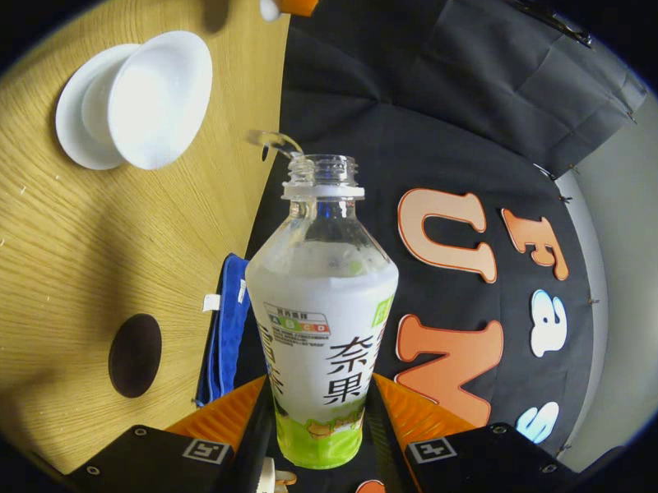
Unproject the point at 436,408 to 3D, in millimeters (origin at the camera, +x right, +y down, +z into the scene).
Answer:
(51, 83, 93)

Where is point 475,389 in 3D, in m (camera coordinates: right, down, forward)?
(0.382, 0.404, 0.505)

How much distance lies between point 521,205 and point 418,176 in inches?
19.53

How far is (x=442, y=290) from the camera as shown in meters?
0.623

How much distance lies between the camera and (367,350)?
9.6 centimetres

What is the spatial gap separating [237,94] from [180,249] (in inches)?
11.55

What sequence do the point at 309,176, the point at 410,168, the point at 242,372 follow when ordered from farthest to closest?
1. the point at 410,168
2. the point at 242,372
3. the point at 309,176

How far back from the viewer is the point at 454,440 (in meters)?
0.062

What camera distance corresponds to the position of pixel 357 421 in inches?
4.54

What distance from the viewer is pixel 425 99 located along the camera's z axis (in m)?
0.813

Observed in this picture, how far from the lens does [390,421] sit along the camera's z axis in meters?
0.087

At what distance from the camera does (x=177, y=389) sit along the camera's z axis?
27.9 cm

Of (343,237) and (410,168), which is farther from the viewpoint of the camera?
(410,168)

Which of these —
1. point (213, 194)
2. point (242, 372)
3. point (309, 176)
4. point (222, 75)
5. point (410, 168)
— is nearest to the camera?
point (309, 176)

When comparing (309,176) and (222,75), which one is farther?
(222,75)

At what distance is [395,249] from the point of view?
656mm

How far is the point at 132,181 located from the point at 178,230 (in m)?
0.116

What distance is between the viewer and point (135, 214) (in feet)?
0.618

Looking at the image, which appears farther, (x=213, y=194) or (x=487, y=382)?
(x=487, y=382)

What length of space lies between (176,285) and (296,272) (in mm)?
278

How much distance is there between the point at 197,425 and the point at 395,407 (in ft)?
0.291

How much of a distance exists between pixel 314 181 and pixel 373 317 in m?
0.059

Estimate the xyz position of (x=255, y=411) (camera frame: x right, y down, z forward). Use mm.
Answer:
(-33, 85, 95)
